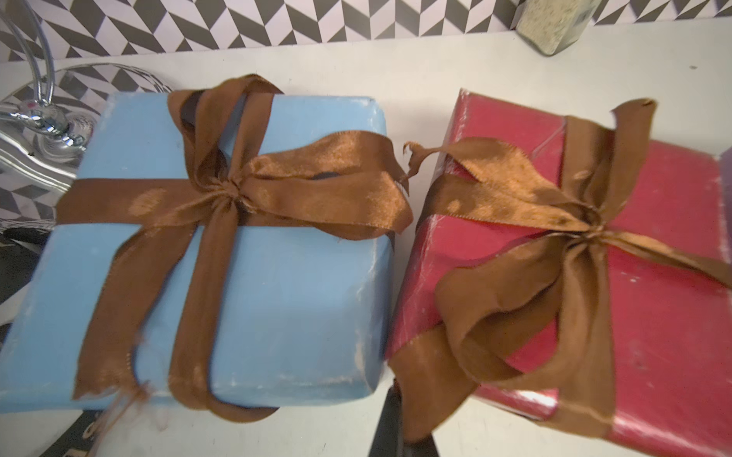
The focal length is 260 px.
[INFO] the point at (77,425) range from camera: 15 cm
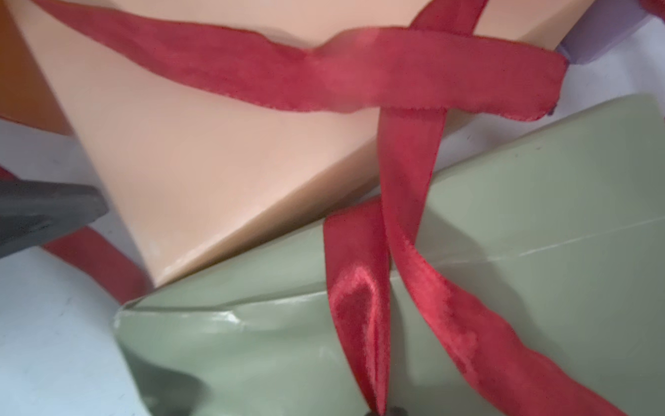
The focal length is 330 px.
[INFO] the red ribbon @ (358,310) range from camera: 10 cm
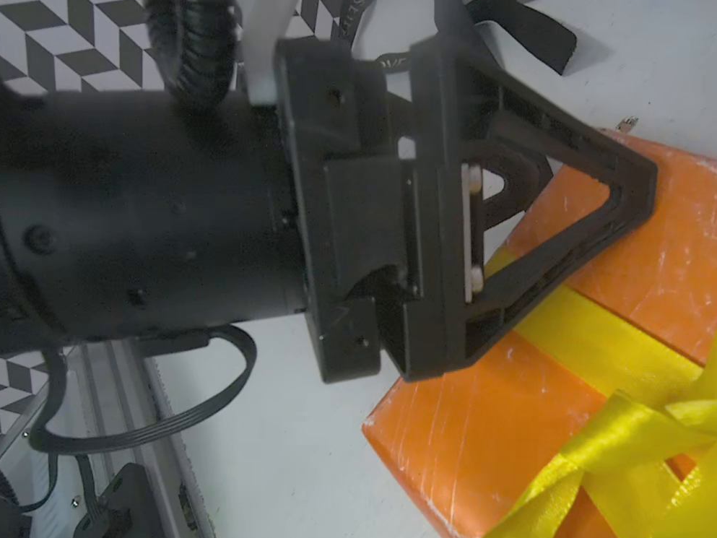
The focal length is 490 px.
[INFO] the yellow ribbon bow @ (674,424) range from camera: 10 cm
